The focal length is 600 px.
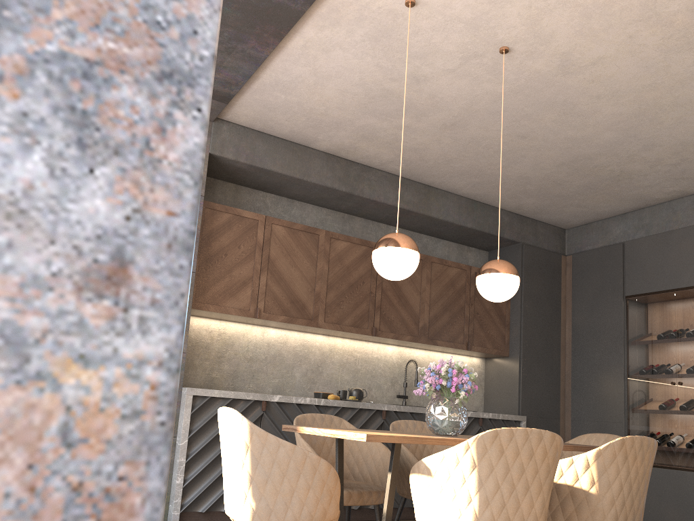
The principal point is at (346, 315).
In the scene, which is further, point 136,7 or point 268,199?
point 268,199

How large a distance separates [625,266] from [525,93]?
2.71 meters

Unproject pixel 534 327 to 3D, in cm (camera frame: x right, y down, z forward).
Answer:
(195, 12, 624)

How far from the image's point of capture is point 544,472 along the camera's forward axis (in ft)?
7.19

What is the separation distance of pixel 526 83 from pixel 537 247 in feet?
9.06

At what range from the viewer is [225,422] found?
2.42m

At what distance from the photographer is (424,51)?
3.66 m

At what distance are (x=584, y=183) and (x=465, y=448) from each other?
13.4ft

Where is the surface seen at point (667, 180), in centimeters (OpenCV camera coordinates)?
(280, -118, 524)

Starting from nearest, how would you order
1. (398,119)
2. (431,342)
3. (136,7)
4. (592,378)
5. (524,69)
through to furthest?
(136,7) → (524,69) → (398,119) → (431,342) → (592,378)

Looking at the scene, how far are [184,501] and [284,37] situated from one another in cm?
311

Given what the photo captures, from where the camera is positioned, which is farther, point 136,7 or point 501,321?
point 501,321

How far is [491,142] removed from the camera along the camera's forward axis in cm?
477

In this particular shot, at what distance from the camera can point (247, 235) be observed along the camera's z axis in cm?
486

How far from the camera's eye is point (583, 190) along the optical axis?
221 inches

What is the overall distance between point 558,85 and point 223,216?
2615 millimetres

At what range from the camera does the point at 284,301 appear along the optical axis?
16.3 feet

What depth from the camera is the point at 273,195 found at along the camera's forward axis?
5.40 m

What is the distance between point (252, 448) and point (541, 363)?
4.61 m

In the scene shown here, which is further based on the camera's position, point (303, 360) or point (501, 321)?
point (501, 321)

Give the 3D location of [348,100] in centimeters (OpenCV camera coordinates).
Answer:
(1, -154, 428)

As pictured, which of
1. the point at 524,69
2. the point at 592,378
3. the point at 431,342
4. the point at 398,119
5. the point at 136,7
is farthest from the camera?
the point at 592,378

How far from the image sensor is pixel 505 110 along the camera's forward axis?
4.28 m
